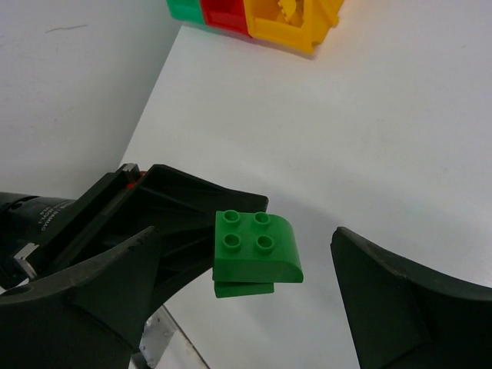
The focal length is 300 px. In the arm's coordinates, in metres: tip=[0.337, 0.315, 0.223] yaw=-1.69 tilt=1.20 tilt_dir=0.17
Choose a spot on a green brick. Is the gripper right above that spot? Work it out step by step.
Green brick: pixel (255, 242)
Going straight down, the gripper lands at: (249, 234)
Gap right in the image ~ 0.006 m
Gap up in the image ~ -0.004 m
Image right, in the arm's axes = (cos(yaw), sin(yaw)) = (cos(-1.69), sin(-1.69)) = (-0.119, -0.993)
Image up, in the arm's axes = (-sin(yaw), cos(yaw)) = (0.993, -0.119)
Move = gap right * image right + gap up * image up = 0.006 * (-0.119, -0.993) + (-0.004) * (0.993, -0.119) = (-0.005, -0.005) m
Target = tip + move = (0.337, 0.315) + (-0.005, -0.005) = (0.332, 0.310) m
Length of the move = sqrt((-0.005)**2 + (-0.005)**2) = 0.007 m
Lined up (within 0.02 m)? 0.007 < 0.02, so yes
